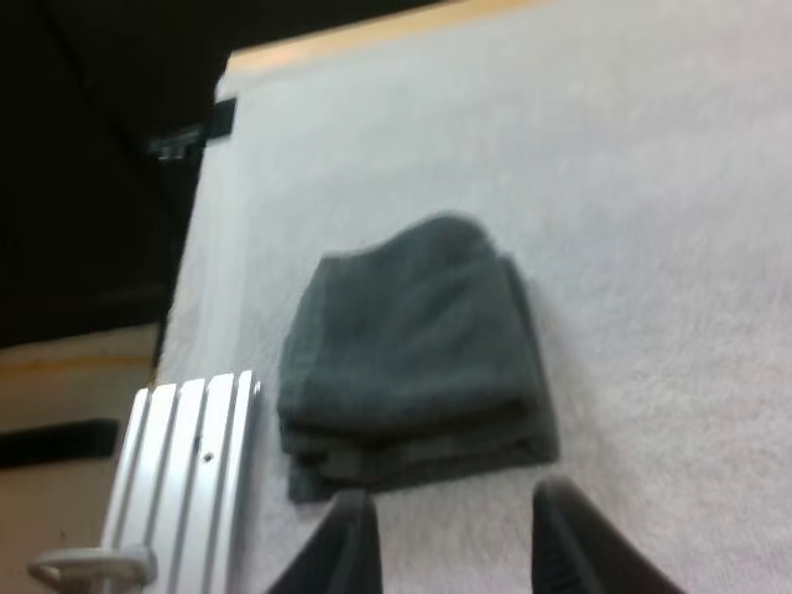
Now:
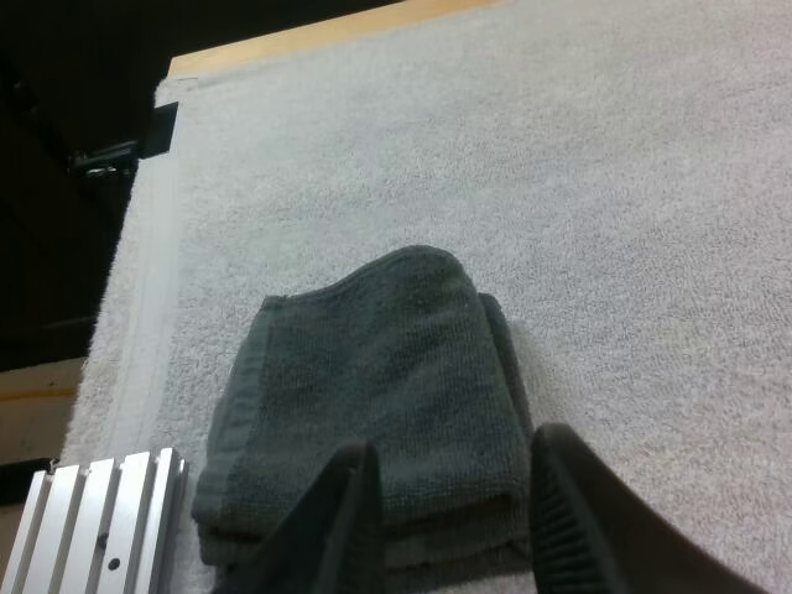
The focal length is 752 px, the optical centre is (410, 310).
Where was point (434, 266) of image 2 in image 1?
[462, 231]
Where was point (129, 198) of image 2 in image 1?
[198, 177]
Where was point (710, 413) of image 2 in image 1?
[689, 347]
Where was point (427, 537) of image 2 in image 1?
[457, 430]
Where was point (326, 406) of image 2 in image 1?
[377, 335]
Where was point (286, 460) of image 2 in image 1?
[347, 374]
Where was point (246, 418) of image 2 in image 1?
[313, 344]
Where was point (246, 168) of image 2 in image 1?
[300, 152]
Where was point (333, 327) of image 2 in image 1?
[382, 276]
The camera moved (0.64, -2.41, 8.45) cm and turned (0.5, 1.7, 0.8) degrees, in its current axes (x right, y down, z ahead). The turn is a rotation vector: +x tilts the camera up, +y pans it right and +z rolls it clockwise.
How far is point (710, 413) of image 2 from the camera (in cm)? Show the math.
In image 1: (689, 347)
Lens distortion: small
Corrected for the turn = (689, 347) rotated by (-0.5, -1.7, -0.8) degrees = (665, 349)
Parallax in y = 349 − 413 = -64 px
Pixels from centre = 349 − 310 = 39 px
Depth = (focal length × move down − pixels from centre × move ahead) / parallax = (752 × (-2.41) − 39 × 8.45) / (-64) = (-1812.32 − 329.55) / (-64) = -2141.87 / (-64) = 33.5 cm
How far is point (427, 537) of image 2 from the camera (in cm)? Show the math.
In image 1: (457, 430)
Lens distortion: small
Corrected for the turn = (457, 430) rotated by (-0.5, -1.7, -0.8) degrees = (436, 436)
Parallax in y = 436 − 537 = -101 px
Pixels from centre = 436 − 310 = 126 px
Depth = (focal length × move down − pixels from centre × move ahead) / parallax = (752 × (-2.41) − 126 × 8.45) / (-101) = (-1812.32 − 1064.7) / (-101) = -2877.02 / (-101) = 28.5 cm
